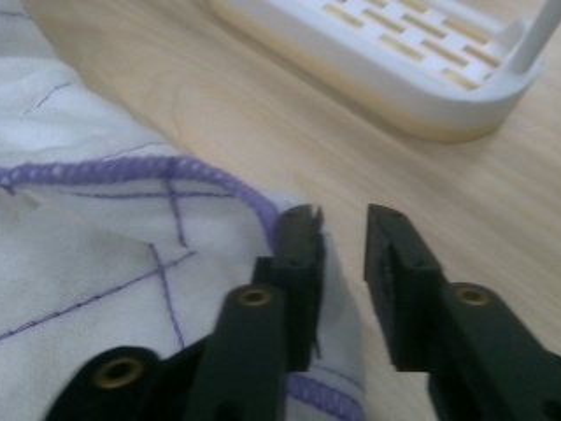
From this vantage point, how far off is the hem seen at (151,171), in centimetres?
11.7 centimetres
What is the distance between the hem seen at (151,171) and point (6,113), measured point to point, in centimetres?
7.1 centimetres
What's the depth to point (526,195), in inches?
5.6 inches
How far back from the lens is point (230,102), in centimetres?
16.9 centimetres
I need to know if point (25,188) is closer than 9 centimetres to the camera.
nope
